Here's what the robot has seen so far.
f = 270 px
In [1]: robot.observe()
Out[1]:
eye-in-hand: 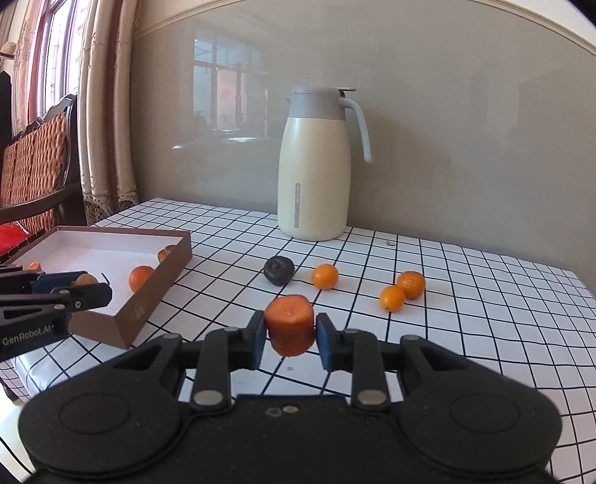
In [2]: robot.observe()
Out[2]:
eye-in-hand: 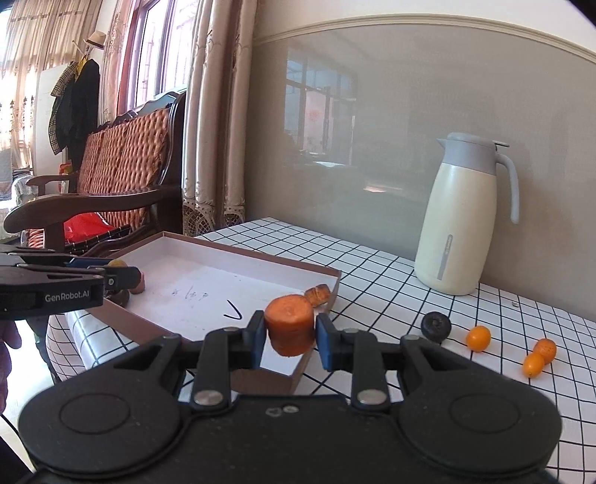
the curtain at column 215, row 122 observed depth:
68 cm.
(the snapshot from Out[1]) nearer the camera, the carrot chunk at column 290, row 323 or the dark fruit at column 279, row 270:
The carrot chunk.
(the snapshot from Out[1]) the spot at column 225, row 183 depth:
67 cm.
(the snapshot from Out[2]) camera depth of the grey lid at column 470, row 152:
35 cm.
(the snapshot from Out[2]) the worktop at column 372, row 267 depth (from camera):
51 cm.
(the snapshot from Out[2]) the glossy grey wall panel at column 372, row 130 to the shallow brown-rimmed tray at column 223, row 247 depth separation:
12 cm.
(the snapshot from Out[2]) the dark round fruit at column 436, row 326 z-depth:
31 cm.
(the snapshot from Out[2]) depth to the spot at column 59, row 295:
11 cm.
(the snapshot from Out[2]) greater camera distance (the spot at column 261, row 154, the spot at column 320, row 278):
The spot at column 261, row 154.
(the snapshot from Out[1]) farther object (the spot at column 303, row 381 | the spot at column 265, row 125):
The spot at column 265, row 125.
